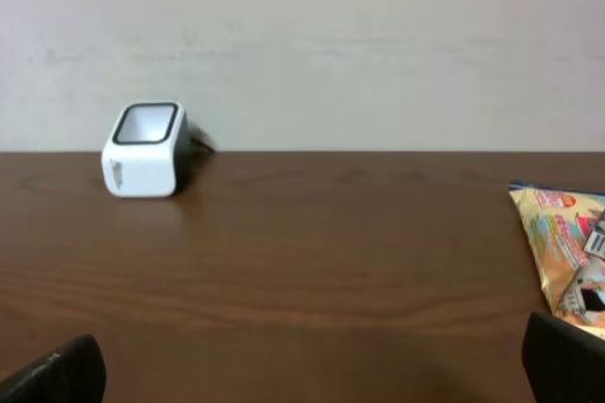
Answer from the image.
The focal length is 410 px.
Distance from the claw tips to the barcode label at (603, 245) is estimated at 33.0 cm.
Aligning the TCP with the white barcode scanner at (145, 154) requires a shift to the left.
